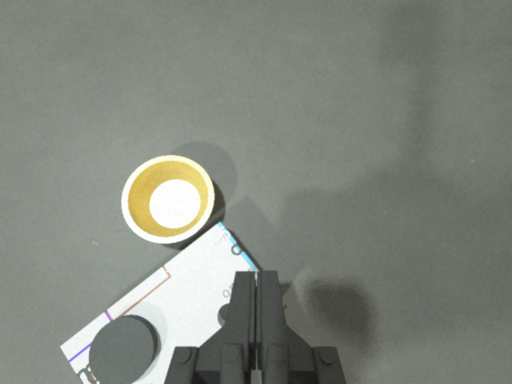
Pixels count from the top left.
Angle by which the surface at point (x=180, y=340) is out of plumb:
90 deg
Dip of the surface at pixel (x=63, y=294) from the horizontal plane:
0 deg
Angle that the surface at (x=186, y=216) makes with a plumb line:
90 deg
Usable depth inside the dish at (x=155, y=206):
1.6 cm
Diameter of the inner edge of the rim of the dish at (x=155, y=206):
4.6 cm
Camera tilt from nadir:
15 deg
